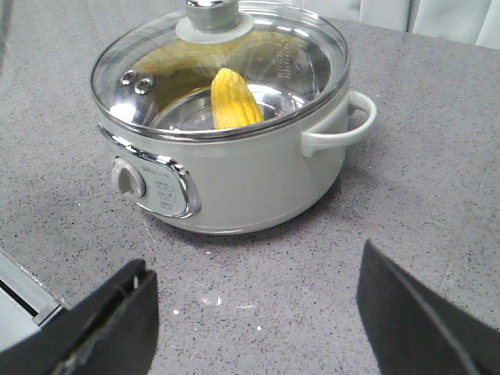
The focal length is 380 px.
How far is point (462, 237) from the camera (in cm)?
36.3
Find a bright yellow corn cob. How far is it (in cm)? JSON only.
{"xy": [233, 100], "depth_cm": 38.8}
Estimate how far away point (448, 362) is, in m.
0.066
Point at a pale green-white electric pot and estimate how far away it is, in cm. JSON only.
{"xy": [233, 175], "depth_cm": 30.5}
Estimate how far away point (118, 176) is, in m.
0.323
